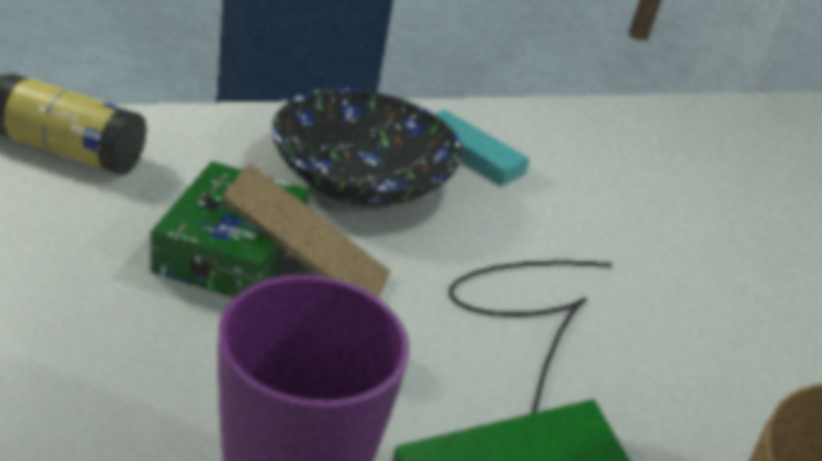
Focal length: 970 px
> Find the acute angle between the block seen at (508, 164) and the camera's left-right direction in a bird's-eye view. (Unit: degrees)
42
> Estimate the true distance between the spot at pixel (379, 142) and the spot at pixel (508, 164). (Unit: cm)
12.3
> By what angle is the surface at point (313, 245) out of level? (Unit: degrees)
26
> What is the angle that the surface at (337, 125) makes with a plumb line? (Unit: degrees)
47
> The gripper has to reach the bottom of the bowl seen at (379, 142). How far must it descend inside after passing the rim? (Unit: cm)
4.2
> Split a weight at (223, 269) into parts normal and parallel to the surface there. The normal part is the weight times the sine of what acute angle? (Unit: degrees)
0
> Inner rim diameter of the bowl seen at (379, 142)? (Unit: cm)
16.1
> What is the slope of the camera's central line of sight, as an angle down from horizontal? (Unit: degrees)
35
